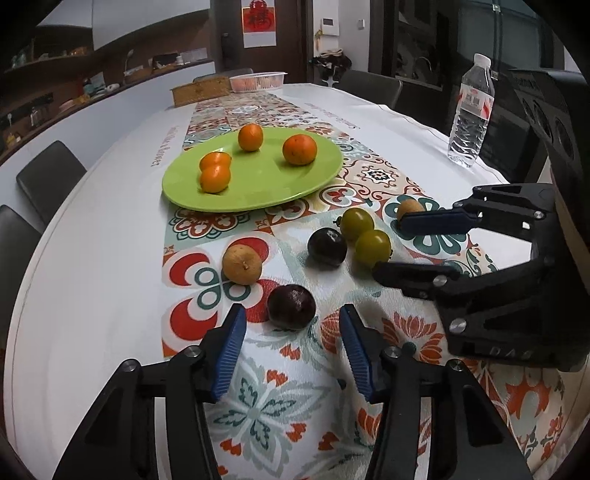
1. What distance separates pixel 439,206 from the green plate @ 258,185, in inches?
That's roughly 8.1 inches.
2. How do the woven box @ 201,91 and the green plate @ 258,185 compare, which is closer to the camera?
Should be the green plate.
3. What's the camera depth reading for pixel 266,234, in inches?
Its depth is about 7.5 inches.
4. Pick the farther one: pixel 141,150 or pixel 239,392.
The farther one is pixel 141,150.
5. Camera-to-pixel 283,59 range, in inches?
Estimated at 68.2 inches.
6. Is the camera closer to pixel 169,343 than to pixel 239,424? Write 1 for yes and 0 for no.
0
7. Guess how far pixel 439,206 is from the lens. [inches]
Approximately 8.5 inches.
